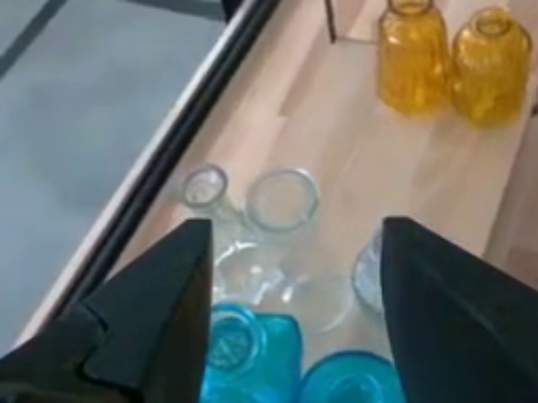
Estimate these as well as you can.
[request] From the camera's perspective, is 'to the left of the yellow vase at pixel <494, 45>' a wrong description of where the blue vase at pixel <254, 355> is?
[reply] no
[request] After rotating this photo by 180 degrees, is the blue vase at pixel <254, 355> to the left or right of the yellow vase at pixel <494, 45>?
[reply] right
